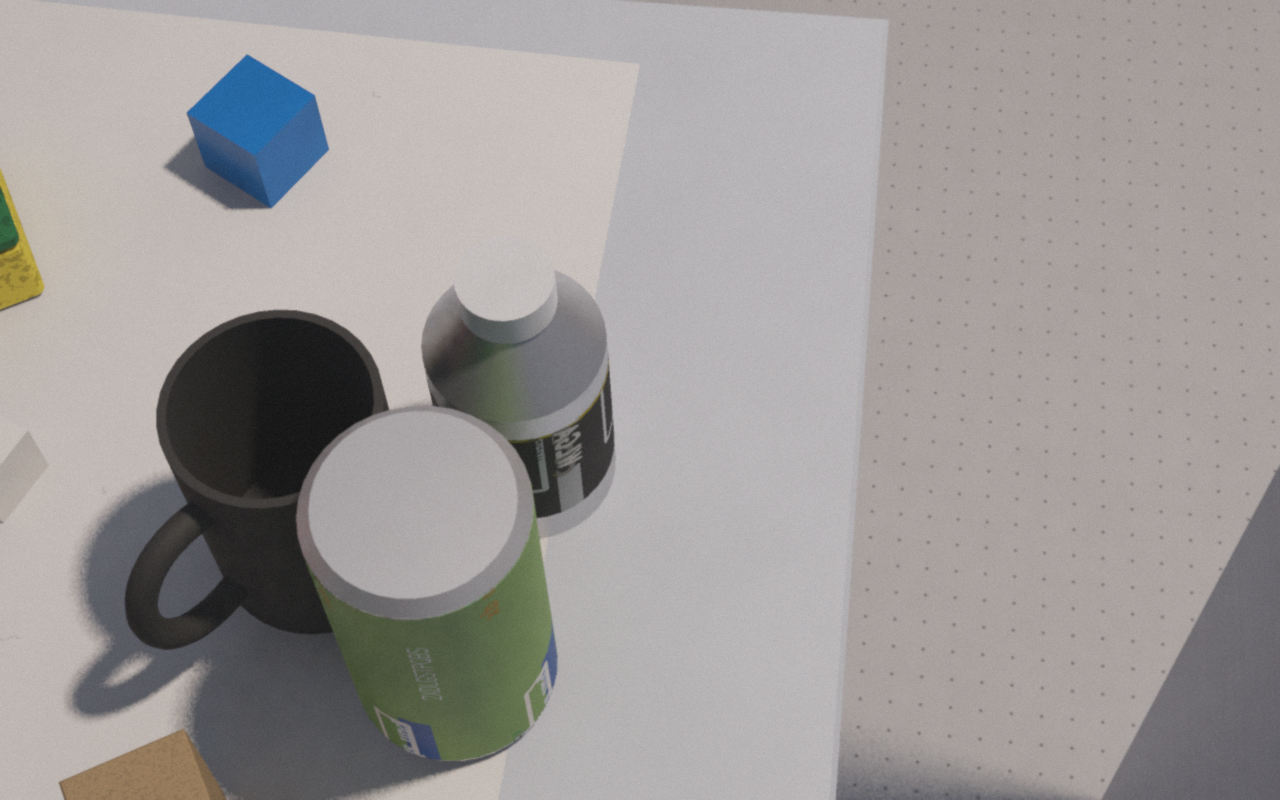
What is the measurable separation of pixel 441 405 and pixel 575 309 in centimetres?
5.2

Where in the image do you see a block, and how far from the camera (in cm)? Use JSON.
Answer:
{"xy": [258, 130], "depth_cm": 73.9}

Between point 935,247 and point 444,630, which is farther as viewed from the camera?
point 935,247

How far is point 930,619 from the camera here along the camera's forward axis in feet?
5.46

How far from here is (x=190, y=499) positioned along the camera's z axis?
0.61 m

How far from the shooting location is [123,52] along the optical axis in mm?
801

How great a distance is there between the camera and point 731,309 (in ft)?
2.42

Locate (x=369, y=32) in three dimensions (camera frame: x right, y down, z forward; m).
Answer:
(-0.107, -0.145, 0.804)

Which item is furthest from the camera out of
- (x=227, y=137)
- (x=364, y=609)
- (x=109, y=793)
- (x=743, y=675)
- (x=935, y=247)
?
(x=935, y=247)

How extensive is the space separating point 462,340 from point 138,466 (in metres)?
0.16

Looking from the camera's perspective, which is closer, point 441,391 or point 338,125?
point 441,391

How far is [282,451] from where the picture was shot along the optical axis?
69.8cm

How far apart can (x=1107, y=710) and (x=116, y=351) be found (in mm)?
1084

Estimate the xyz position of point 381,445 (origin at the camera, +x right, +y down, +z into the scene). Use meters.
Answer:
(-0.073, 0.013, 0.573)

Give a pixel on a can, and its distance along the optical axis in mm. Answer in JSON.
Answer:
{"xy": [432, 579], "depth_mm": 552}

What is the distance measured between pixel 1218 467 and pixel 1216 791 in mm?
595

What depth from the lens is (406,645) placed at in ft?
1.86

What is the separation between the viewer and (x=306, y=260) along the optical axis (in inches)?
29.56

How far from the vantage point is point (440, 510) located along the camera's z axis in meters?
0.56
